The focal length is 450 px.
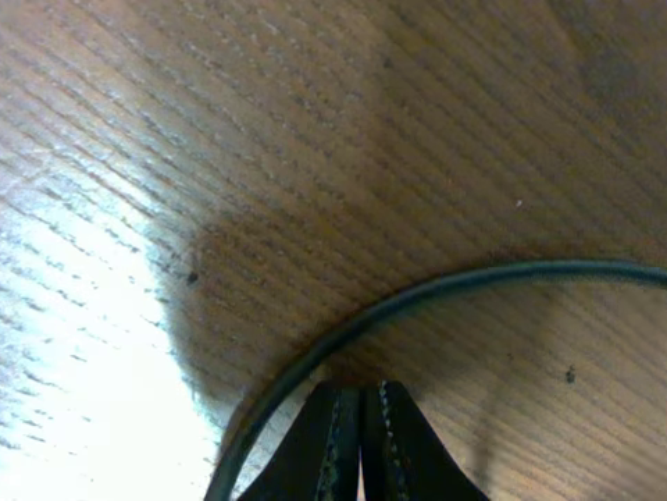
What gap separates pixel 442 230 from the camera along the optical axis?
9.0 centimetres

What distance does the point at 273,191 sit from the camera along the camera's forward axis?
0.084 meters

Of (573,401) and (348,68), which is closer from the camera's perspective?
(348,68)

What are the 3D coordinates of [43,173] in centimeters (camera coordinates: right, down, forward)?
(-4.9, -1.3, 7.9)

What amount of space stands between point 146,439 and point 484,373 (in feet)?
0.242

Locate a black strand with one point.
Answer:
[493,279]

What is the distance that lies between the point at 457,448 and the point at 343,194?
0.221ft

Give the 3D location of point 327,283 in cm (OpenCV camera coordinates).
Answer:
(-0.1, 0.6, 9.0)

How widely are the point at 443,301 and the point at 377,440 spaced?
0.105 feet

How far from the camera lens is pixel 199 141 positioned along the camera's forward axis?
3.18 inches

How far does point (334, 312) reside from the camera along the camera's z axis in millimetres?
92

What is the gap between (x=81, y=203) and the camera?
81mm

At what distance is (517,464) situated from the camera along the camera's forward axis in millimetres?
110

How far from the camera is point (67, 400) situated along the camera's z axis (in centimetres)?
9.0

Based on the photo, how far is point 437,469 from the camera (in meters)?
0.061

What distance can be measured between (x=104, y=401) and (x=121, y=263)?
2.9cm

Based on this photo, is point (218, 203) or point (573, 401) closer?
point (218, 203)
